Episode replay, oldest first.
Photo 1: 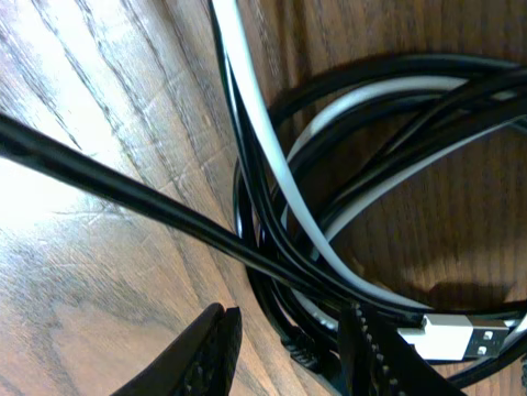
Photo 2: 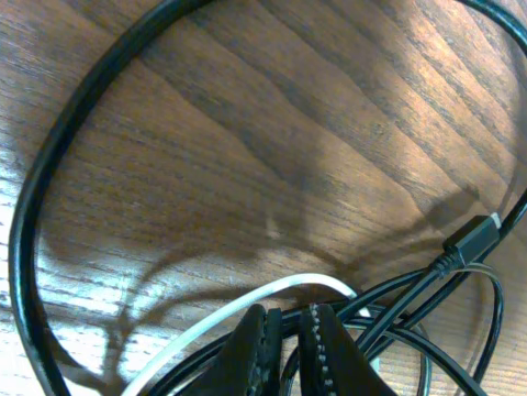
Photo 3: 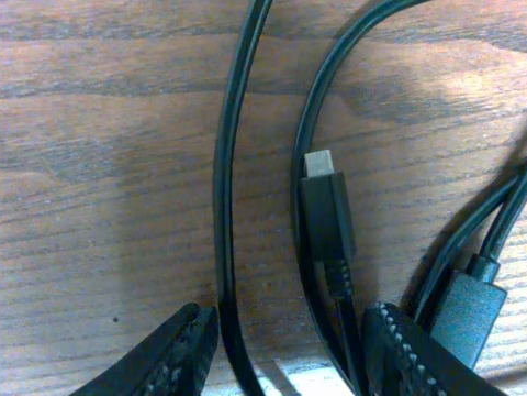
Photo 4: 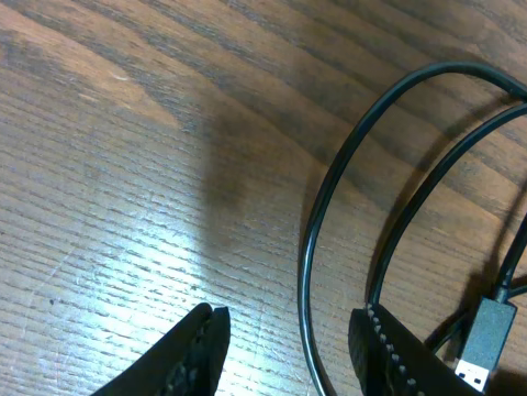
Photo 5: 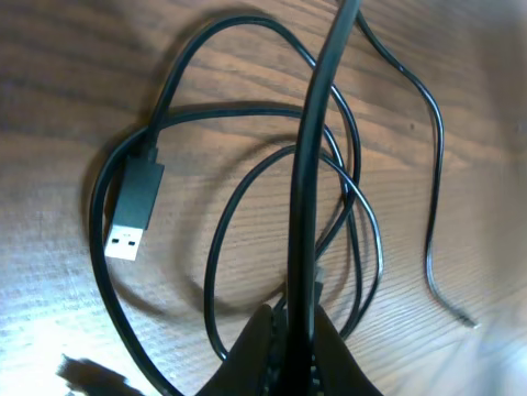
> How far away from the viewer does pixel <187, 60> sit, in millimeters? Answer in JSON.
{"estimate_mm": 152}
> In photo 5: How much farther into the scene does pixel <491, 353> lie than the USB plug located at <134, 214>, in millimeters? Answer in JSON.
{"estimate_mm": 269}
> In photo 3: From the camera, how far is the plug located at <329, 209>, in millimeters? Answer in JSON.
{"estimate_mm": 90}
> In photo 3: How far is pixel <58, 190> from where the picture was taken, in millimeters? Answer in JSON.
{"estimate_mm": 99}
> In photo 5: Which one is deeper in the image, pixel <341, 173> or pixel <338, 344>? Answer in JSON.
{"estimate": "pixel <341, 173>"}
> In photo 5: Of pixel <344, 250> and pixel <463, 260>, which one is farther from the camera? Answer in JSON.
{"estimate": "pixel <463, 260>"}
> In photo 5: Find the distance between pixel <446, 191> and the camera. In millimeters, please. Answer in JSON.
{"estimate_mm": 298}
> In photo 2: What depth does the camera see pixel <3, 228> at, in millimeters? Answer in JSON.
{"estimate_mm": 88}
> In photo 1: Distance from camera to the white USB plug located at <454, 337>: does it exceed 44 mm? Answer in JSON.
{"estimate": true}
